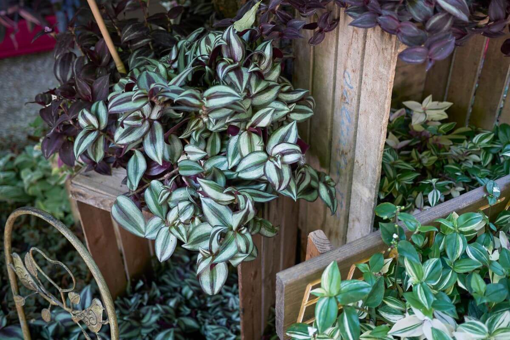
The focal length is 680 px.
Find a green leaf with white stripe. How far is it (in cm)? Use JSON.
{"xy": [154, 143], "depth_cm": 82.4}
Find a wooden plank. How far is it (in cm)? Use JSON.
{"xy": [302, 82], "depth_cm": 98.9}
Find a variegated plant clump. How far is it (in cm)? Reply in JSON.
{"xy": [206, 148], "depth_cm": 87.7}
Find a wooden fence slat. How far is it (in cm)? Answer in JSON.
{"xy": [321, 120], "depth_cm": 97.1}
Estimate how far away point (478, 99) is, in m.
1.085
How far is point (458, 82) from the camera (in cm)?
110.5
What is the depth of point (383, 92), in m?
0.840
